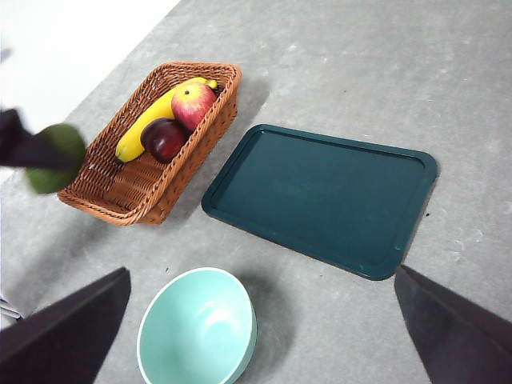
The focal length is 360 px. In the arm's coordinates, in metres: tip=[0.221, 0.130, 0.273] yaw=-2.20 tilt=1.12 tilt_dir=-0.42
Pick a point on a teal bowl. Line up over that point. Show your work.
Teal bowl: pixel (197, 328)
Spot straight below the gripper: below the image
Gap right in the image: about -0.172 m
Gap up in the image: about 0.083 m
Image right, in the arm's axes = (cos(yaw), sin(yaw)) = (cos(-2.20), sin(-2.20)) = (-0.589, -0.808)
Image up, in the arm's axes = (-sin(yaw), cos(yaw)) = (0.808, -0.589)
Move = gap right * image right + gap up * image up = -0.172 * (-0.589, -0.808) + 0.083 * (0.808, -0.589) = (0.168, 0.090) m
Target = tip + move = (0.221, 0.130) + (0.168, 0.090) = (0.389, 0.220) m
Distance to move = sqrt(0.168^2 + 0.090^2) = 0.191 m
Already lined up (within 0.02 m)? 0.191 >= 0.02, so no
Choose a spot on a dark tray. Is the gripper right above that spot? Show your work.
Dark tray: pixel (320, 197)
Spot straight below the gripper: below the image
Gap right in the image: about -0.020 m
Gap up in the image: about 0.220 m
Image right, in the arm's axes = (cos(yaw), sin(yaw)) = (cos(-2.20), sin(-2.20)) = (-0.589, -0.808)
Image up, in the arm's axes = (-sin(yaw), cos(yaw)) = (0.808, -0.589)
Move = gap right * image right + gap up * image up = -0.020 * (-0.589, -0.808) + 0.220 * (0.808, -0.589) = (0.190, -0.113) m
Target = tip + move = (0.221, 0.130) + (0.190, -0.113) = (0.411, 0.017) m
Distance to move = sqrt(0.190^2 + (-0.113)^2) = 0.221 m
Lined up (within 0.02 m)? 0.221 >= 0.02, so no
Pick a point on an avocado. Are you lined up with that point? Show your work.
Avocado: pixel (70, 142)
Spot straight below the gripper: below the image
Gap right in the image: about -0.254 m
Gap up in the image: about 0.238 m
Image right, in the arm's axes = (cos(yaw), sin(yaw)) = (cos(-2.20), sin(-2.20)) = (-0.589, -0.808)
Image up, in the arm's axes = (-sin(yaw), cos(yaw)) = (0.808, -0.589)
Move = gap right * image right + gap up * image up = -0.254 * (-0.589, -0.808) + 0.238 * (0.808, -0.589) = (0.342, 0.065) m
Target = tip + move = (0.221, 0.130) + (0.342, 0.065) = (0.563, 0.195) m
Distance to move = sqrt(0.342^2 + 0.065^2) = 0.348 m
Lined up (within 0.02 m)? 0.348 >= 0.02, so no
